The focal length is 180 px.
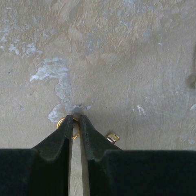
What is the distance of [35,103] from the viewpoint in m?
0.147

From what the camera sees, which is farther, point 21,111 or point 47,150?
point 21,111

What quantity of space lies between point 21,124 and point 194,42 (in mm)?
155

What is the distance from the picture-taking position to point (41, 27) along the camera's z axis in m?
0.134

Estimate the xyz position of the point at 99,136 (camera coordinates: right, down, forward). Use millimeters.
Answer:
(1, 21, 97)

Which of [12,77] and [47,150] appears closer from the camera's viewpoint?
[47,150]

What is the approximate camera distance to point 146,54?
0.467 feet

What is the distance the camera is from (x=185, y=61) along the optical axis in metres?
0.145

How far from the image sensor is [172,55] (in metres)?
0.144

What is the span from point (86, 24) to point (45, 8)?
3.3cm

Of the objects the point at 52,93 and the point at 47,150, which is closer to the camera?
the point at 47,150

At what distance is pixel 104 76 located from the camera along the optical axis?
145 millimetres

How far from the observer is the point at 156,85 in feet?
0.486

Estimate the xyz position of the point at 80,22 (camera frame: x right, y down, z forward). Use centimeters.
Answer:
(-1.4, -5.7, 13.5)

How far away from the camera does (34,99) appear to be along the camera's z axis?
0.146m

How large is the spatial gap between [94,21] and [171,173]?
0.414 feet
